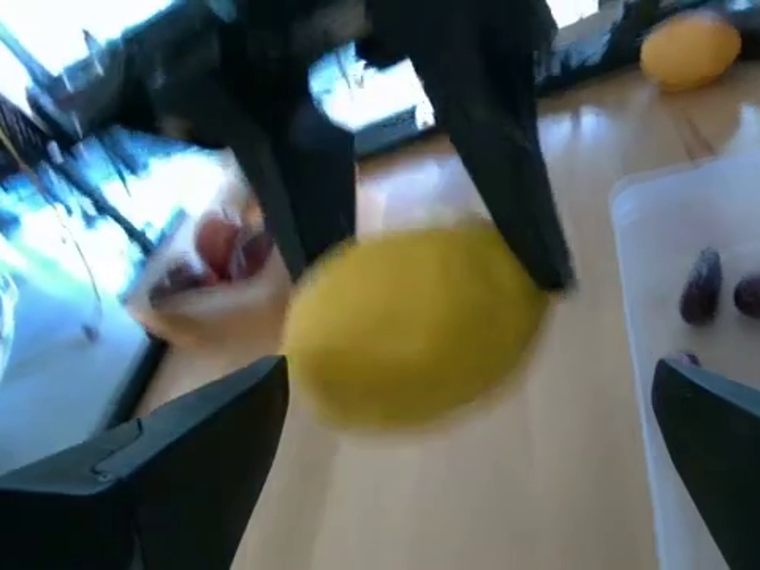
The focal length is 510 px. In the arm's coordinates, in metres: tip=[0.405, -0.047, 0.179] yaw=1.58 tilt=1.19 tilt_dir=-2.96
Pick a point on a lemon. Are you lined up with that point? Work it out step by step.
Lemon: at (417, 322)
Spot straight below the gripper: (476, 379)
Offset right in the image ≈ -0.008 m
Offset up in the image ≈ 0.008 m
Image right, in the arm's axes = (cos(yaw), sin(yaw)) = (cos(1.58), sin(1.58)) = (-0.009, 1.000)
Image up, in the arm's axes = (-sin(yaw), cos(yaw)) = (-1.000, -0.009)
Move = offset right × image right + offset up × image up = -0.008 × (-0.009, 1.000) + 0.008 × (-1.000, -0.009) = (-0.008, -0.008) m
New position = tip + move = (0.405, -0.047) + (-0.008, -0.008) = (0.397, -0.055) m
Distance to move = √((-0.008)² + (-0.008)²) = 0.011 m
Lined up (within 0.02 m)? 0.011 < 0.02, so yes
